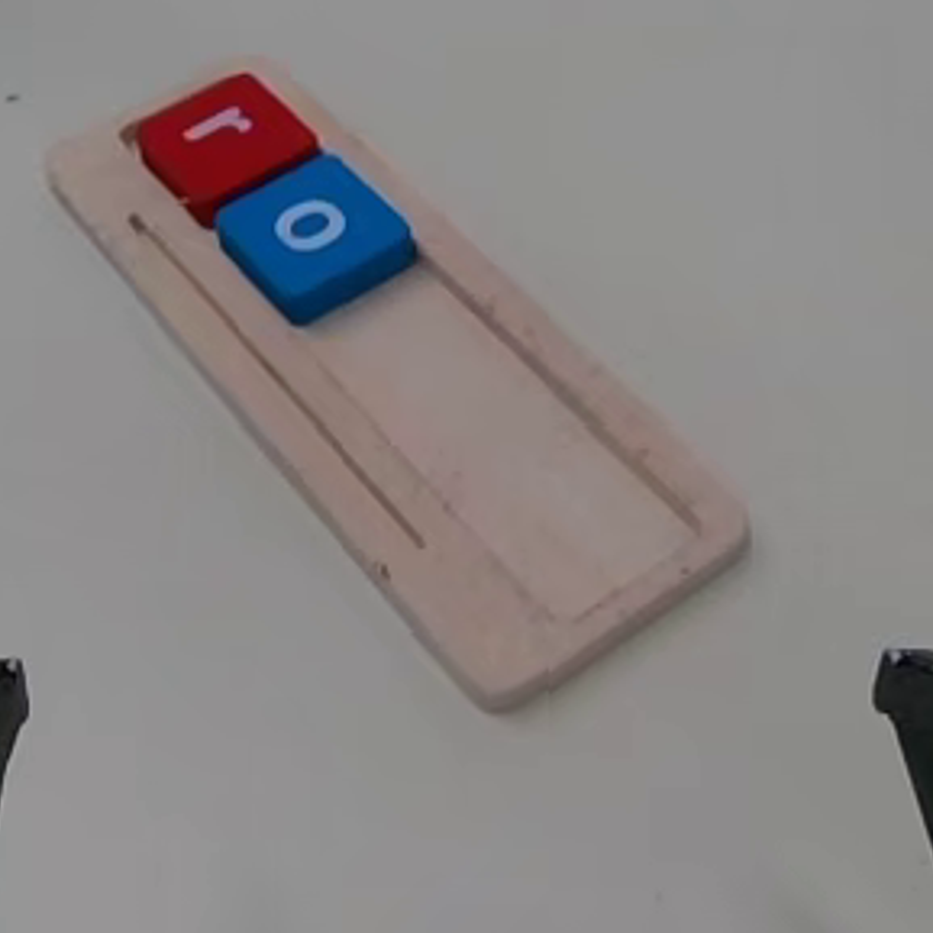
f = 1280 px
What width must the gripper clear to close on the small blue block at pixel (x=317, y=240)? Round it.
Roughly 3cm.
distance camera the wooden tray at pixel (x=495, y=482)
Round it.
23cm or so.
